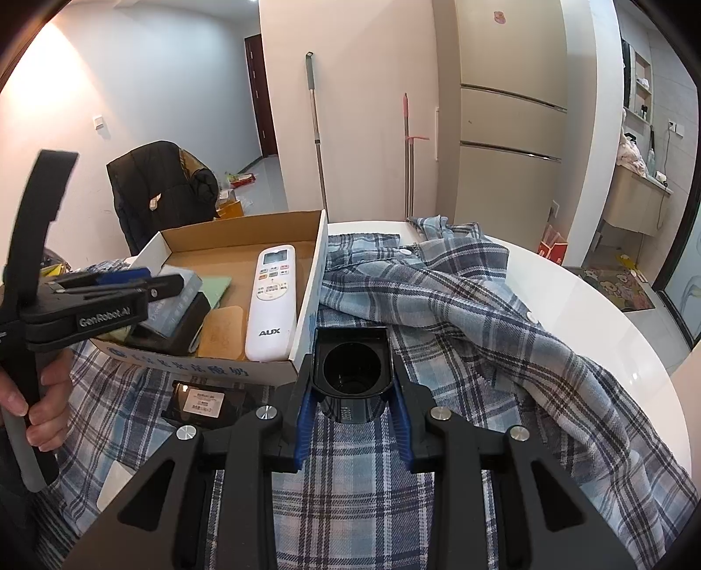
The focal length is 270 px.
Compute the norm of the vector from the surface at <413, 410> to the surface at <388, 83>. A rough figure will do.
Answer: 157 cm.
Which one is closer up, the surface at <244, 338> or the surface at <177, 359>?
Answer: The surface at <177, 359>.
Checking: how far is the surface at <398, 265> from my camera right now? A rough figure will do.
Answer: 24 cm.
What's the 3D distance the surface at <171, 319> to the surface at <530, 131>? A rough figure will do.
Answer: 130 cm.
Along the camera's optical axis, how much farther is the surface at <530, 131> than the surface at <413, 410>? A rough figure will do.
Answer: 71 cm.
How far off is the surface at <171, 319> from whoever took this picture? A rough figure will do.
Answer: 19 cm.
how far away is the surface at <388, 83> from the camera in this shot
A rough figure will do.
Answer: 112 cm.
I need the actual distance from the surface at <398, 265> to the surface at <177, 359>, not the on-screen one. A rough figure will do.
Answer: 20 cm.
